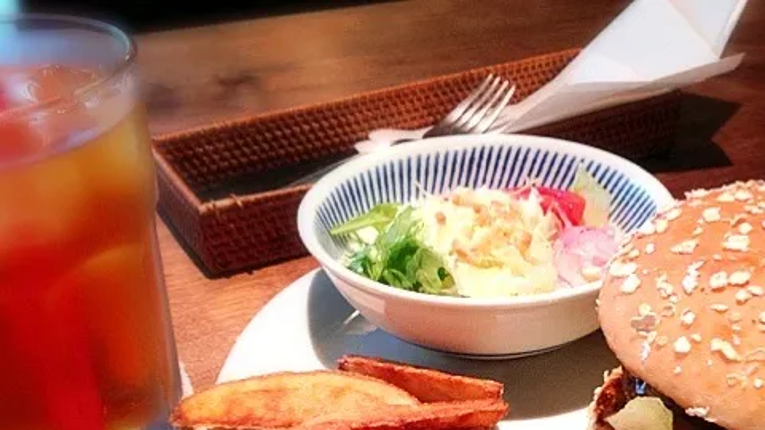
- the blue and white bowl length estimate: 0.127 metres
- real distance the blue and white bowl @ [451, 174] to the woven basket @ [332, 136]: 0.068 metres
- the woven basket end-to-end length: 0.203 metres
- the woven basket distance to camera: 0.561 metres
- the blue and white bowl distance from viewpoint: 0.520 metres
